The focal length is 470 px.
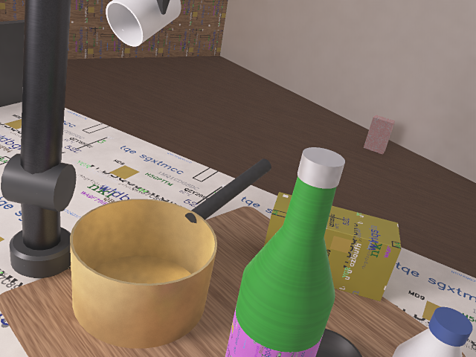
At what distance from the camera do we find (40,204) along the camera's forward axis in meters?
0.553

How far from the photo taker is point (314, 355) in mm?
386

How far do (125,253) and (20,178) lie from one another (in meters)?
0.180

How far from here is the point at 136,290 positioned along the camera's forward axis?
1.588 feet

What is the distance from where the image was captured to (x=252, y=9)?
3.828 m

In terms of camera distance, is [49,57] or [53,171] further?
[53,171]

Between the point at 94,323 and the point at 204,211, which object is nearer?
the point at 94,323

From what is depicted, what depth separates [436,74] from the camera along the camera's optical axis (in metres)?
2.718

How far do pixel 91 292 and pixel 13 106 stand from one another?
714mm

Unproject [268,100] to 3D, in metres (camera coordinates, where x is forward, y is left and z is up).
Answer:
(3.345, -0.215, 0.554)

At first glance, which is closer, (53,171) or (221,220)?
(53,171)

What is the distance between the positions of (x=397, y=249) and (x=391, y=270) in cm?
3.5

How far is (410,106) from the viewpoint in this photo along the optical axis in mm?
2878

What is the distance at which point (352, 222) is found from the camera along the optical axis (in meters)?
0.662

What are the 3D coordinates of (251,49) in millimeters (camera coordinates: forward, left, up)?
(3921, -115, 1078)

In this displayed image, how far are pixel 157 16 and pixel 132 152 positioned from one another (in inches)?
11.42

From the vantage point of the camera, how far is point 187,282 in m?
0.505

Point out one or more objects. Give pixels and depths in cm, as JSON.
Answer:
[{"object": "mug", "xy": [144, 16], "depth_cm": 75.7}]
